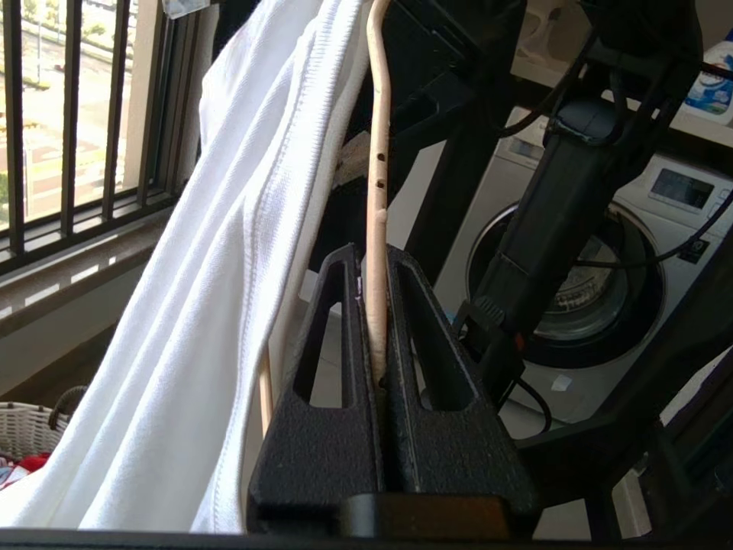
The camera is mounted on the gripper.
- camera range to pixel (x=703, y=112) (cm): 120
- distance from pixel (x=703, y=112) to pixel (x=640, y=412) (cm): 120
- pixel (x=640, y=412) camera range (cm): 27
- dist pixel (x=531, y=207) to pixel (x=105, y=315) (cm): 111
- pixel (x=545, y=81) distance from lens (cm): 127
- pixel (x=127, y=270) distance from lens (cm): 120
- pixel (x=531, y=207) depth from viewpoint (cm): 47
